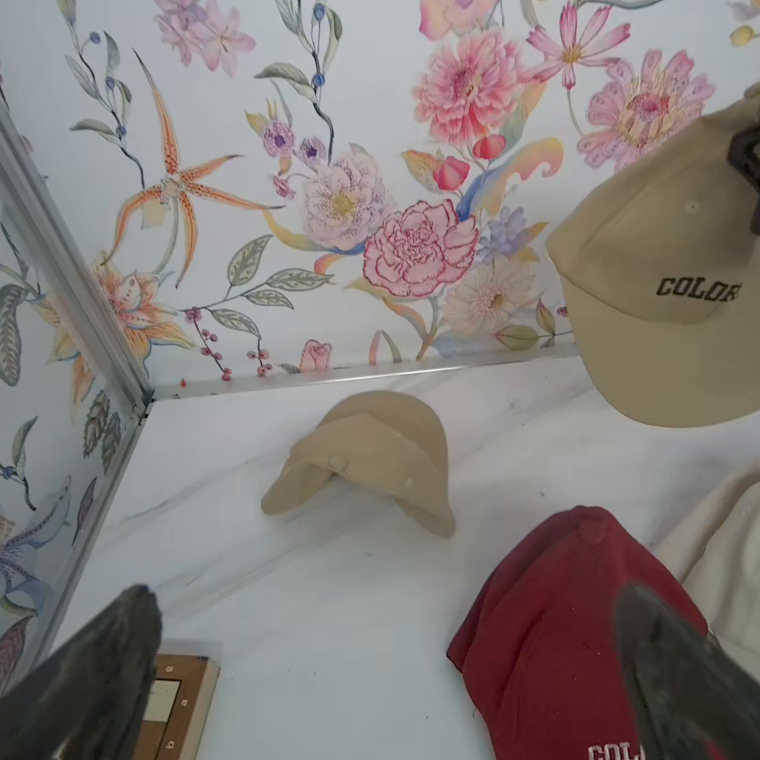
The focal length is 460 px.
measured fingertip distance to the lifted tan cap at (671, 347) (meters): 0.322
in-plane offset from the tool axis to the checkered board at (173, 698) (meters; use signs: + is right and down): (-0.174, 0.316)
jaw tips to the checkered board forward along the gripper's axis (meters): 0.153
